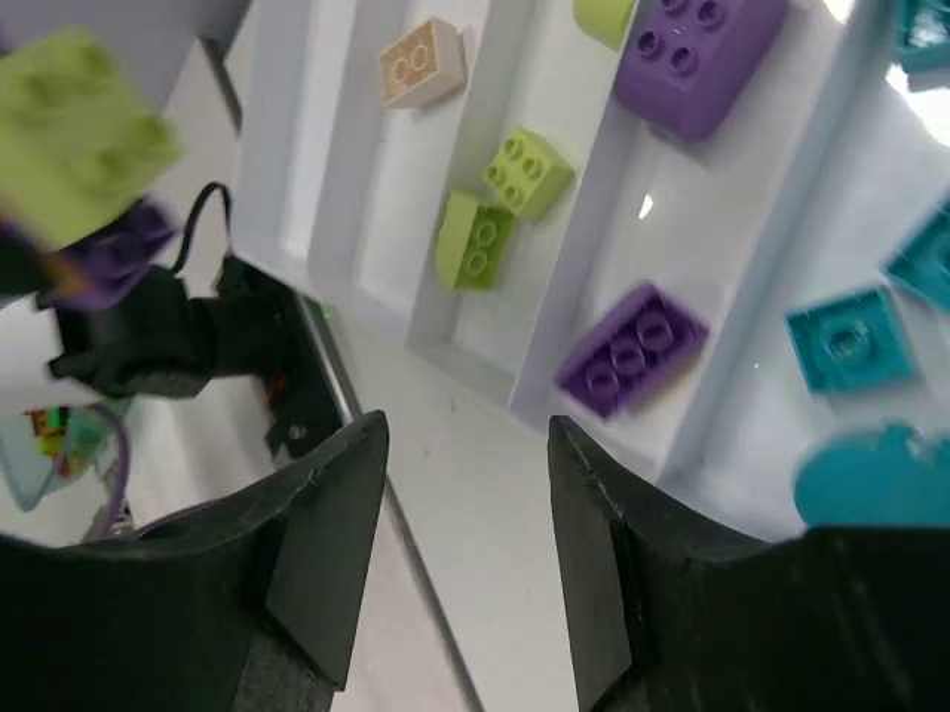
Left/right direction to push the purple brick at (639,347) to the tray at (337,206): left.
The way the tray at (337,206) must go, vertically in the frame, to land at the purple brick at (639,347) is down.
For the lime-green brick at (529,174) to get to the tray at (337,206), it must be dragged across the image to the left.
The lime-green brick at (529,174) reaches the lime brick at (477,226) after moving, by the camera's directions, 2.5 cm left, 2.0 cm down and 2.1 cm forward.
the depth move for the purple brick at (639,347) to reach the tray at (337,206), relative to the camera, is farther
